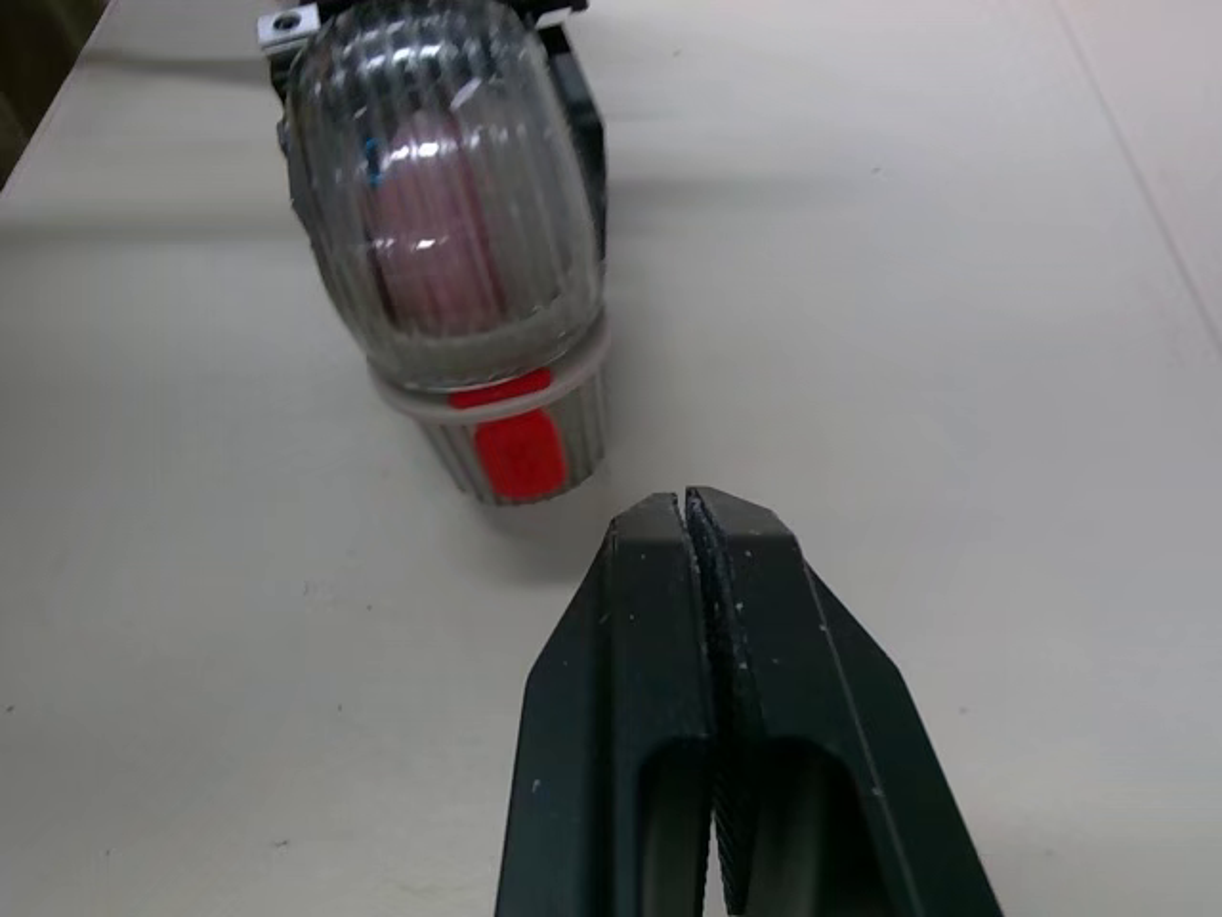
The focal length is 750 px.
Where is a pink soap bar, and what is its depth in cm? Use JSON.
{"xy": [426, 224], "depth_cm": 11.8}
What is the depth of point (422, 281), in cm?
12.1
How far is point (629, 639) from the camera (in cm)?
6.3
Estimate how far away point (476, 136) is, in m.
0.117
